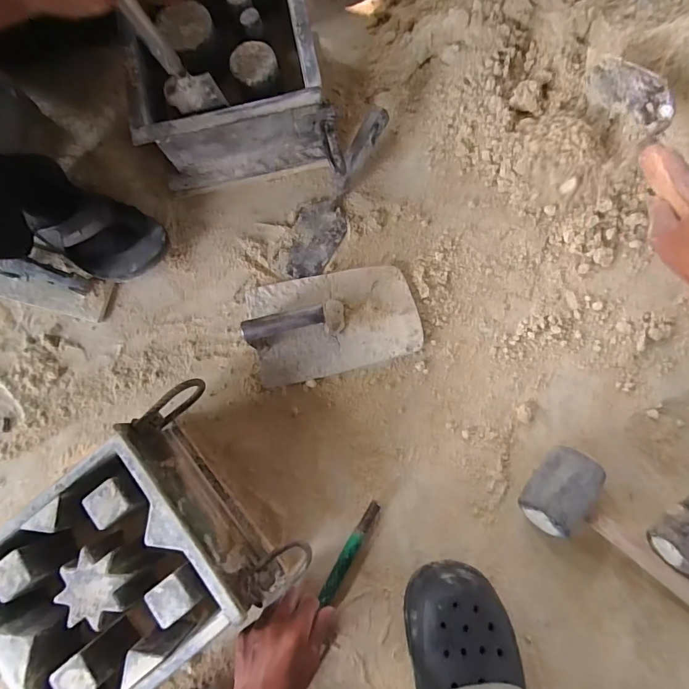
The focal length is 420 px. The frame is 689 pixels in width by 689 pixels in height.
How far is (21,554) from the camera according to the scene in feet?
1.432

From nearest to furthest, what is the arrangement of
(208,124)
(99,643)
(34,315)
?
(99,643)
(208,124)
(34,315)

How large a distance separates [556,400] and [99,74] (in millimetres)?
859

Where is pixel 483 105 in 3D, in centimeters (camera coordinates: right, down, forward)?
(20.2, -34.6, 60.7)

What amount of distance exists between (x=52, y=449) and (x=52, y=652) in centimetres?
25.2

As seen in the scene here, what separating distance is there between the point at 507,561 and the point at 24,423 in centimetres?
68.2

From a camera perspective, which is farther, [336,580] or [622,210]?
[622,210]

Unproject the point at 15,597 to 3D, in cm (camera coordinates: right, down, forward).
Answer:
(-33.6, 25.9, 42.9)

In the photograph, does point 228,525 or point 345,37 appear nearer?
point 228,525

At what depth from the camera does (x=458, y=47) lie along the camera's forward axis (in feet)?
1.998

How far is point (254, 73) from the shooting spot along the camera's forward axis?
522 mm

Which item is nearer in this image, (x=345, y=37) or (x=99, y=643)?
(x=99, y=643)

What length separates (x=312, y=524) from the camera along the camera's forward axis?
548mm

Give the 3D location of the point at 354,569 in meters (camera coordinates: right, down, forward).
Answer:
(0.013, 0.284, 0.530)

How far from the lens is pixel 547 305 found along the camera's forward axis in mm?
585

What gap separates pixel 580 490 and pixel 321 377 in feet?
1.125

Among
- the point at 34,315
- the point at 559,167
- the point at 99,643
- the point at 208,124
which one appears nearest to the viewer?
the point at 99,643

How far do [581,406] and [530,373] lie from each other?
0.266 ft

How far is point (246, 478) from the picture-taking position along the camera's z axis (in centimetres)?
55.7

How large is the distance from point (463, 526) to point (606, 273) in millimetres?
401

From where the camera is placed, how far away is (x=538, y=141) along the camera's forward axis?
1.879ft

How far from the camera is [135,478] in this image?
0.437m

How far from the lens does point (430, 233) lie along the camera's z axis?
603 mm
